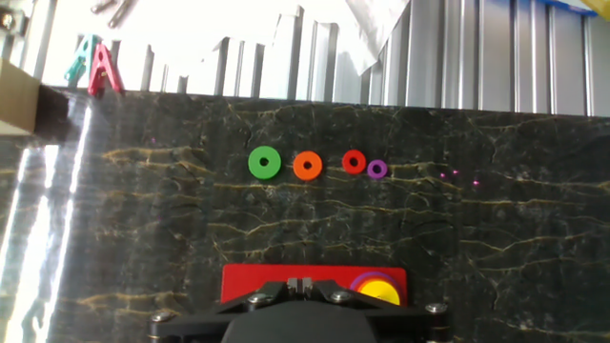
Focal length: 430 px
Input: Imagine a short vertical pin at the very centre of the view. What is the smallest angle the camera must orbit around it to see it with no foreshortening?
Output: 80°
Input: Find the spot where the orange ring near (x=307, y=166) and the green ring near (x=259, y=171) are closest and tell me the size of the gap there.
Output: 1.2 centimetres
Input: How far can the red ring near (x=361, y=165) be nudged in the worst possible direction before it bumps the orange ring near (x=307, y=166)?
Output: 2.0 centimetres
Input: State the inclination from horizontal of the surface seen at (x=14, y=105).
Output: 90°
